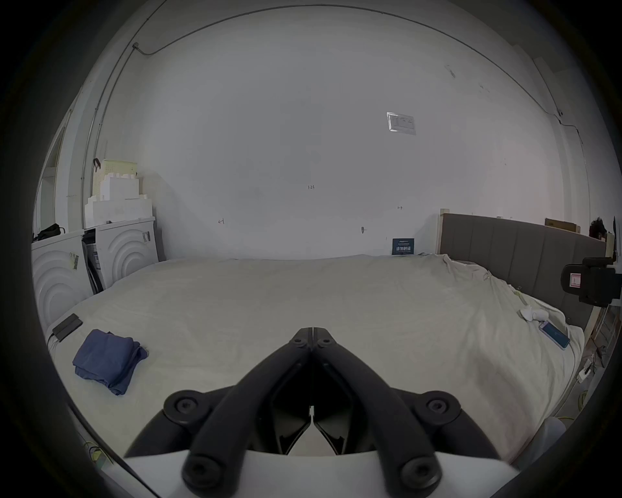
Identify the one closer to the camera: pixel (206, 290) or pixel (342, 326). Pixel (342, 326)
Identify the one closer to the camera: pixel (282, 200) or pixel (237, 364). Pixel (237, 364)
Identify the one closer to the camera: pixel (269, 113) or pixel (190, 339). Pixel (190, 339)
Let me check the distance from pixel (282, 200) to pixel (190, 339). No need to be exact. Approx. 97 centimetres
Guess how far pixel (253, 248) is from the lens. No need to be exact. Approx. 123 centimetres
